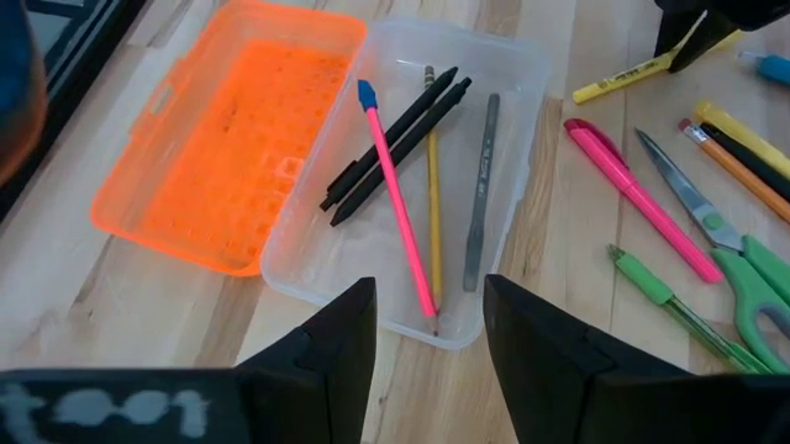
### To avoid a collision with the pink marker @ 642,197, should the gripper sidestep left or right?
Left.

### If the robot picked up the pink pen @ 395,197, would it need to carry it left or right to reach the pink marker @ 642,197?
Right.

